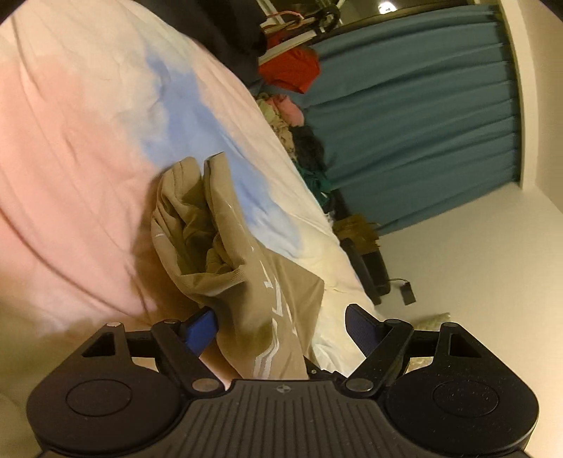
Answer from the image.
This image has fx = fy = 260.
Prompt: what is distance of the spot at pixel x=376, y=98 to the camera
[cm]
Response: ~140.8cm

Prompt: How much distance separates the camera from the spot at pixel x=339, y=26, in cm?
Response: ~121.8cm

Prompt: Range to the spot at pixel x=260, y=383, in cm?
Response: ~6.2cm

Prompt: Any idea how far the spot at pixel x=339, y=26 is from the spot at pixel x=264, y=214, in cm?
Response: ~161.9cm

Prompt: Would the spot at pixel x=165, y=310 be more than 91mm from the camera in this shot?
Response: Yes

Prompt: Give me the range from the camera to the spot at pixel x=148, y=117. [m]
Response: ~0.216m

